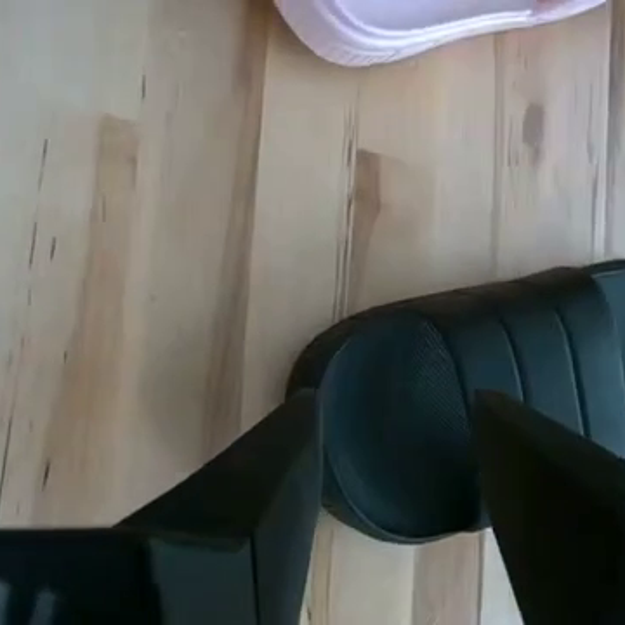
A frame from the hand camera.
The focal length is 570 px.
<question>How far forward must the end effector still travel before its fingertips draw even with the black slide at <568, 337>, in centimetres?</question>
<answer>Approx. 12.1 cm.</answer>
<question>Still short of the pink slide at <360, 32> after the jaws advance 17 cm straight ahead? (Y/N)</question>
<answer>N.</answer>
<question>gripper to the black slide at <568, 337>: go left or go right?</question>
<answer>Going by the photo, right.</answer>
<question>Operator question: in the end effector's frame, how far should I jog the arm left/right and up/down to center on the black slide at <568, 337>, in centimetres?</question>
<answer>It's 7.9 cm to the right and 3.5 cm down.</answer>
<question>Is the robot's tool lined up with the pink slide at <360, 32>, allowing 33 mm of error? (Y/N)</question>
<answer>N.</answer>
